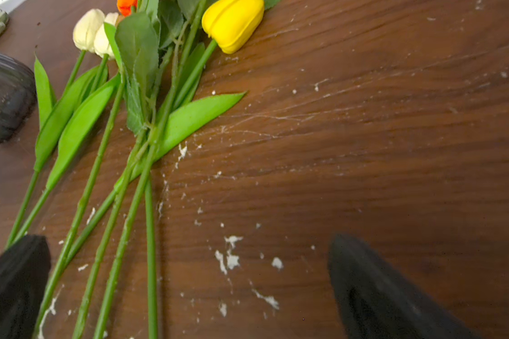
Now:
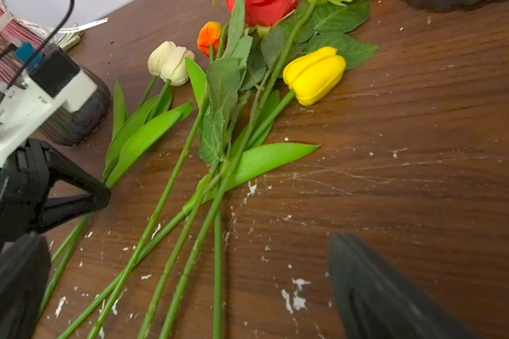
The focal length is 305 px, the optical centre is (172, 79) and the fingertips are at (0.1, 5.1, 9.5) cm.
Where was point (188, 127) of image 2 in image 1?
[115, 99]
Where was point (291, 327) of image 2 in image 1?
[226, 289]
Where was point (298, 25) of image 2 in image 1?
out of view
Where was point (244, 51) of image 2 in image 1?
[154, 3]
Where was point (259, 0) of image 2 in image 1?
out of view
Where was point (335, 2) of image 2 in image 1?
out of view
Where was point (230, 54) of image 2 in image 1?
[143, 9]
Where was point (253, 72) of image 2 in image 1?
[172, 26]
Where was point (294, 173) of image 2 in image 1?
[222, 126]
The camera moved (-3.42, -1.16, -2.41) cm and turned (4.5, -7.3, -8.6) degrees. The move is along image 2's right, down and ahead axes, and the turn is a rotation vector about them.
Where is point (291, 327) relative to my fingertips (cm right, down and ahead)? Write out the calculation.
In image 1: (226, 289)
Lens distortion: small
Without the rotation = (226, 289) rotated by (-4.5, 7.3, 8.6) degrees = (235, 342)
Shift in x = 235 − 291 = -56 px
Pixels from centre = 235 − 172 = 63 px
Depth = (focal length × move right − pixels from centre × move ahead) / shift = (305 × (-3.42) − 63 × (-2.41)) / (-56) = (-1043.1 − (-151.83)) / (-56) = -891.27 / (-56) = 15.9 cm
Right of the camera ≈ 6.2 cm
Down from the camera ≈ 12.2 cm
From the fingertips = (right, down, depth) − fingertips = (6.2, 12.2, 15.9) − (0.1, 5.1, 9.5) = (6.1, 7.1, 6.4) cm
Would closing now pinch that exact spot? no
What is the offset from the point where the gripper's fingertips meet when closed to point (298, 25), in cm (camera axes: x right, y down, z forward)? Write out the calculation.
In image 1: out of view, so can't triangulate
Estimated depth ≈ 26.5 cm
Right of the camera ≈ 10.9 cm
Down from the camera ≈ -4.3 cm
From the fingertips = (right, down, depth) − fingertips = (10.9, -4.3, 26.5) − (0.1, 5.1, 9.5) = (10.8, -9.4, 17.0) cm
Would closing now pinch that exact spot? no
